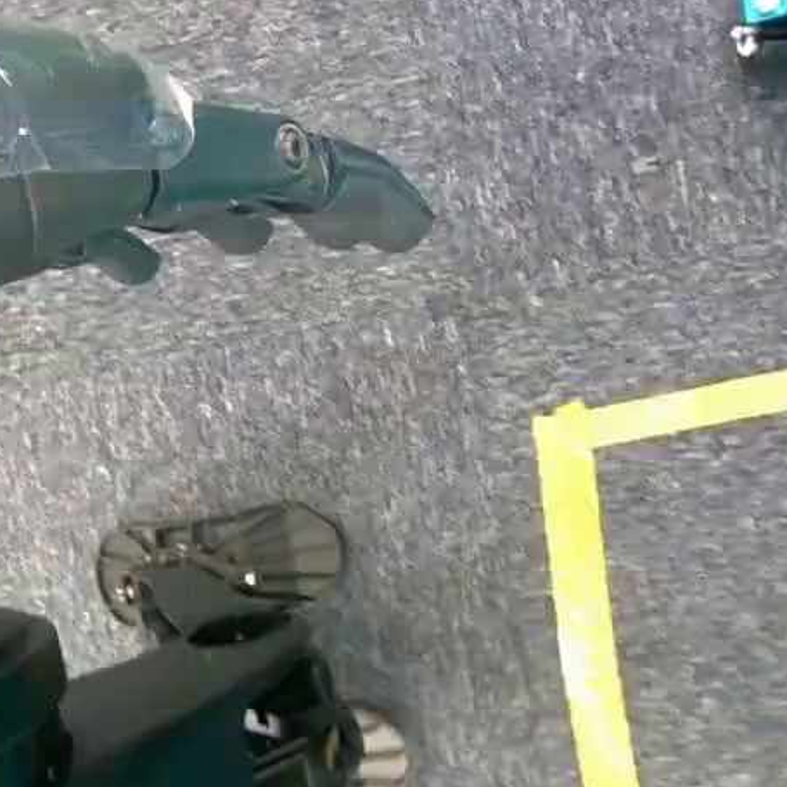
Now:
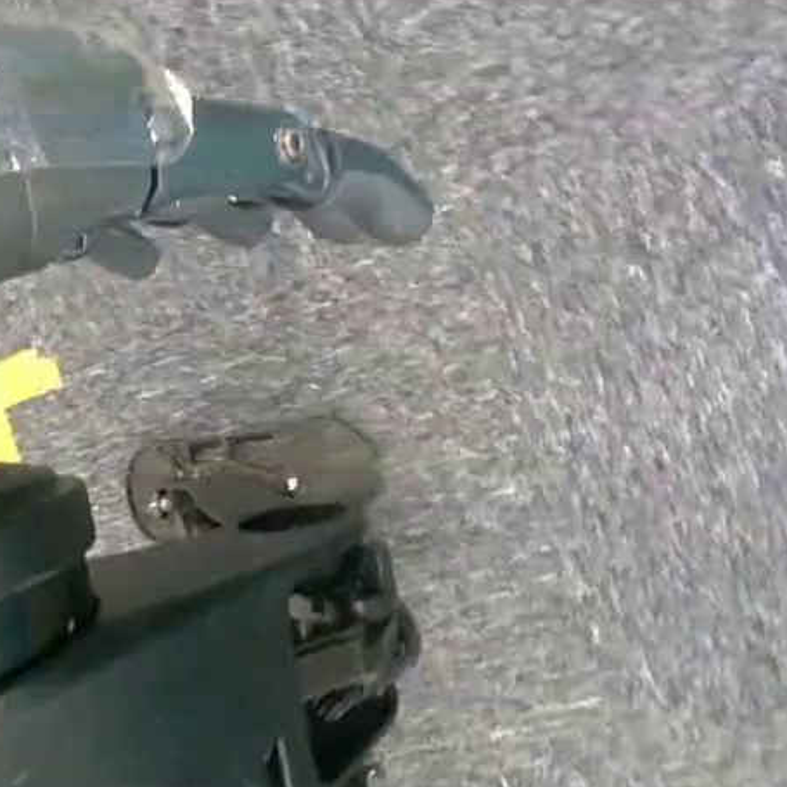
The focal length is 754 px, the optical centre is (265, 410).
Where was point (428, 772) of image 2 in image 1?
out of view
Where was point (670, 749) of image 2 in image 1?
out of view
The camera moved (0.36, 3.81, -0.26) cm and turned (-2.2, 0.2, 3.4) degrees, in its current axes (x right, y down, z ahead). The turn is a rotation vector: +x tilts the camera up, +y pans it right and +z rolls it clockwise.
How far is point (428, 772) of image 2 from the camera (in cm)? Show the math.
Same point in image 1: out of view, so can't triangulate
Depth ~ 50.1 cm
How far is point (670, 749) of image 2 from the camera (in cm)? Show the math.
Same point in image 1: out of view, so can't triangulate
Depth ~ 46.3 cm
